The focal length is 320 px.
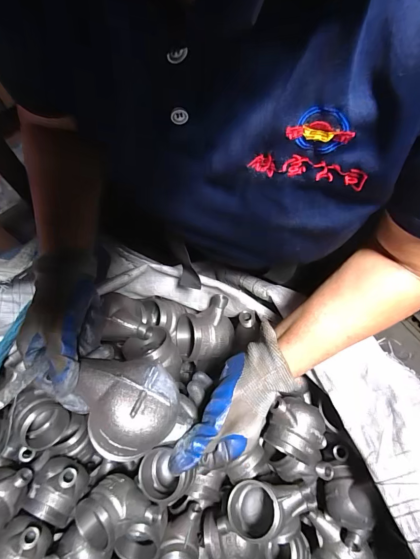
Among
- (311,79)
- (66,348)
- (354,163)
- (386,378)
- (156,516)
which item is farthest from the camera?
(156,516)

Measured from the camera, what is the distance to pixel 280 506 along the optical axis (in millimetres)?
491

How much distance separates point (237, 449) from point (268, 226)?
0.212 metres

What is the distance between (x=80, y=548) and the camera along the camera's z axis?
48.9 centimetres

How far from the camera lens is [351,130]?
16.5cm

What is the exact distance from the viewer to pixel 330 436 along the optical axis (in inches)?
21.31

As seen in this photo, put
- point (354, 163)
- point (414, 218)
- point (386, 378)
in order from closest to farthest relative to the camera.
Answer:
1. point (354, 163)
2. point (414, 218)
3. point (386, 378)

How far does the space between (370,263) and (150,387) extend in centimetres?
23.8

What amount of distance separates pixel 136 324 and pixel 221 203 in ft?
1.019

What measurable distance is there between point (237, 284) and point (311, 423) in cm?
24.1

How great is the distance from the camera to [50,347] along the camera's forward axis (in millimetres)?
286

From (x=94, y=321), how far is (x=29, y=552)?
41.7 centimetres

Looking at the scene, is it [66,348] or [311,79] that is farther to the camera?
[66,348]

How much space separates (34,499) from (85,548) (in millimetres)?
111

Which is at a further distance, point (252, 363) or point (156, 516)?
point (156, 516)

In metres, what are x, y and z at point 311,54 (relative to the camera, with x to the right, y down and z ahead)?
(0.046, -0.102, 0.144)

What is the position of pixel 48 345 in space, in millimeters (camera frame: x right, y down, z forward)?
(-147, 60, 287)

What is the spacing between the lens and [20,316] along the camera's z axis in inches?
22.00

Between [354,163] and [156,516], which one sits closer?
[354,163]

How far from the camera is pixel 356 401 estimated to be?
1.467 ft

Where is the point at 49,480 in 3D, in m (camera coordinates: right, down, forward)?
(-0.254, 0.319, 0.502)

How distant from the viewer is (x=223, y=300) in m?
0.520

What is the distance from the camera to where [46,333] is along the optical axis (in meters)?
0.291
